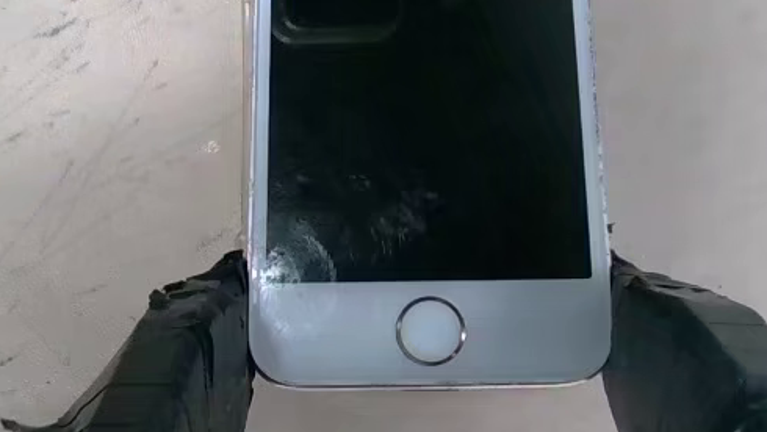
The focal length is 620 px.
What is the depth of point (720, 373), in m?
0.065
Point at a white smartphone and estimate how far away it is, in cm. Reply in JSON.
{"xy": [428, 226], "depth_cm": 9.5}
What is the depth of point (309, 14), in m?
0.100
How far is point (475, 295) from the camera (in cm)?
9.3
